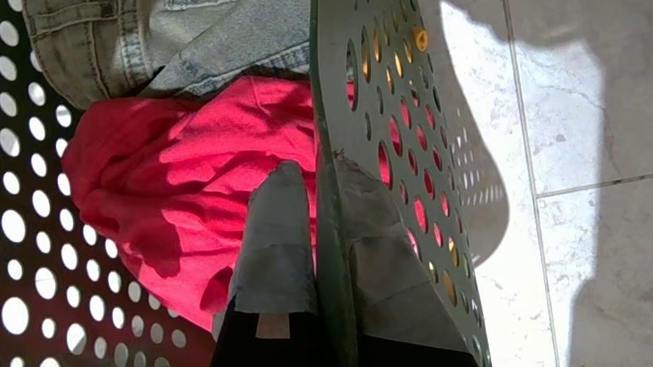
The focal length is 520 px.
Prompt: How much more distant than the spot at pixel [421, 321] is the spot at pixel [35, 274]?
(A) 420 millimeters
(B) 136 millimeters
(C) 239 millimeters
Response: (B)

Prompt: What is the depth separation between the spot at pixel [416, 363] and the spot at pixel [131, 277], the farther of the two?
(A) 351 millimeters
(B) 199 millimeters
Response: (B)

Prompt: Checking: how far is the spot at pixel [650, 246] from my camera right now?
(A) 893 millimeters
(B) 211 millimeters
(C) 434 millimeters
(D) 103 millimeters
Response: (C)

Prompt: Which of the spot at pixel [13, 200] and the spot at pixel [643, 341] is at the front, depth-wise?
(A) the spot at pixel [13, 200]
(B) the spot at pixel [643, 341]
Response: (A)

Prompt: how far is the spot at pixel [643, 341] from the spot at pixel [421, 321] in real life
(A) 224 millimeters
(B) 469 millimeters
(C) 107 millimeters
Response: (B)

